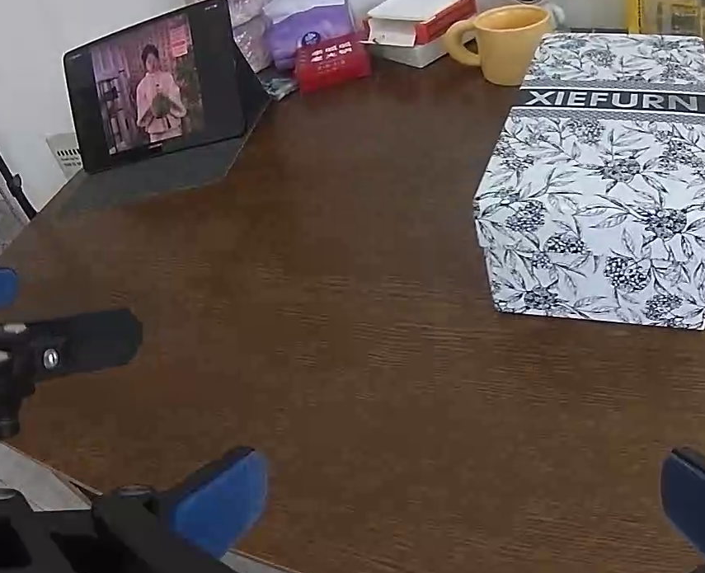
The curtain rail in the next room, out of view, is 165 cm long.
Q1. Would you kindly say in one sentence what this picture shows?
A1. The picture shows a brown wooden desk with a propped-up tablet, a white box with a dark plant pattern, a yellow mug and some packets, with black and blue gripper parts in the foreground.

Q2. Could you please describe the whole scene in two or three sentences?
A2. A dark brown wooden desk has a mostly clear surface, with a tablet showing a person in pink on the left and a plant-patterned box marked XIEFURN on the right. A yellow mug, some packets and a red and white item sit along the back. Black gripper parts with blue pads reach in from the edges.

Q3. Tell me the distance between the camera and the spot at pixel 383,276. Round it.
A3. Approximately 51 centimetres.

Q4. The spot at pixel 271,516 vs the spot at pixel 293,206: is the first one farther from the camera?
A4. No.

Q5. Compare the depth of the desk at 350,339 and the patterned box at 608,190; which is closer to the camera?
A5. The patterned box.

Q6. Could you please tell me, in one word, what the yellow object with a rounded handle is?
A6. Mug

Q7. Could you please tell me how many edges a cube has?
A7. 12 edges

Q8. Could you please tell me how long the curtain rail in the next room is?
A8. 165 cm

